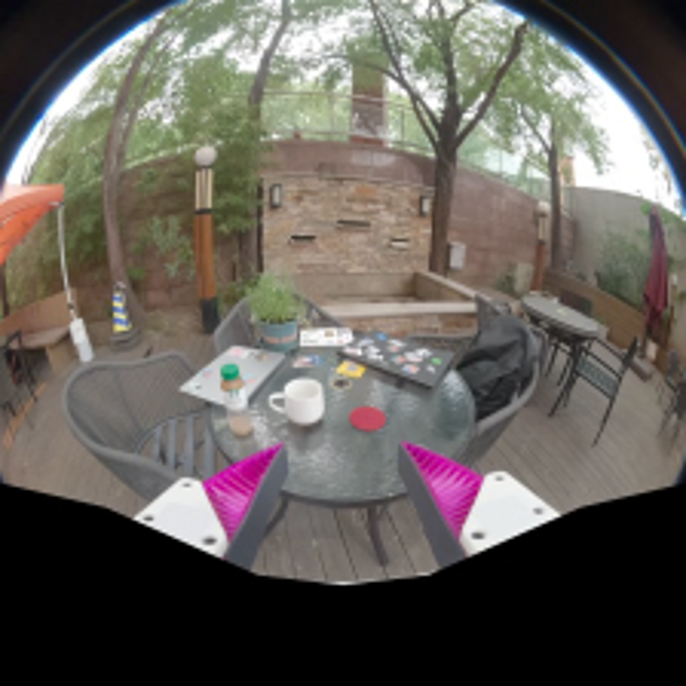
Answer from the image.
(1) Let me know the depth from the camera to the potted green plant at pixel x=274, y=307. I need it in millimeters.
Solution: Looks like 887 mm.
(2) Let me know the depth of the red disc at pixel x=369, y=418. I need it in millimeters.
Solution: Looks like 627 mm.
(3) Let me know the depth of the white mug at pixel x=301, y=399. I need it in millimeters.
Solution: Looks like 563 mm.
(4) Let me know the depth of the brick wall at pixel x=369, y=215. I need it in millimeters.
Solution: Looks like 3570 mm.
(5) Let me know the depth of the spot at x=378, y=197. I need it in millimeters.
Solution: Looks like 3479 mm.
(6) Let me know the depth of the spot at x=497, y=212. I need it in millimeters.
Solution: Looks like 4000 mm.
